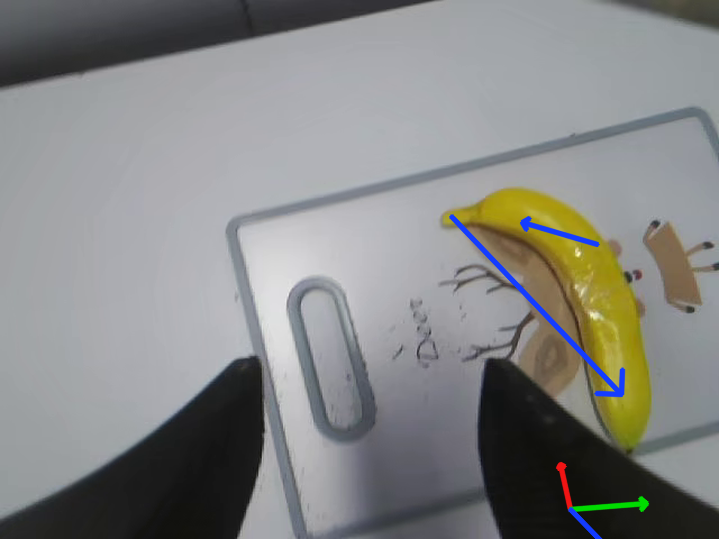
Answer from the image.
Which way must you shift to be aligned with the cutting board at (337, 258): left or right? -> Left
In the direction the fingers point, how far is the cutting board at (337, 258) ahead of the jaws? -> About 254 millimetres
